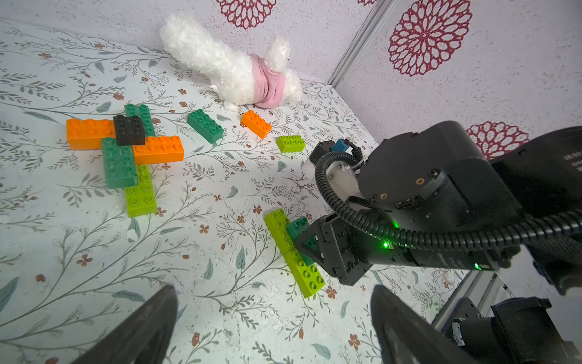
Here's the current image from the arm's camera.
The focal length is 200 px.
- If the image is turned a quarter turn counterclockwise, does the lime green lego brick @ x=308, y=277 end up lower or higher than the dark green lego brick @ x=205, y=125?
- higher
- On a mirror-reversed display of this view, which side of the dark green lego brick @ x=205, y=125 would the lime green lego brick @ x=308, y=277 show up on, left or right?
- left
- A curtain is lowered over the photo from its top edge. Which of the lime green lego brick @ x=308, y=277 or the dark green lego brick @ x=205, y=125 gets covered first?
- the dark green lego brick
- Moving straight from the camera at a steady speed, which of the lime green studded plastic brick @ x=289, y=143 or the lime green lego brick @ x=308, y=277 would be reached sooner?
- the lime green lego brick
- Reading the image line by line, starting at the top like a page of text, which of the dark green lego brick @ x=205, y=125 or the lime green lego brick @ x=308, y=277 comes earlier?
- the dark green lego brick
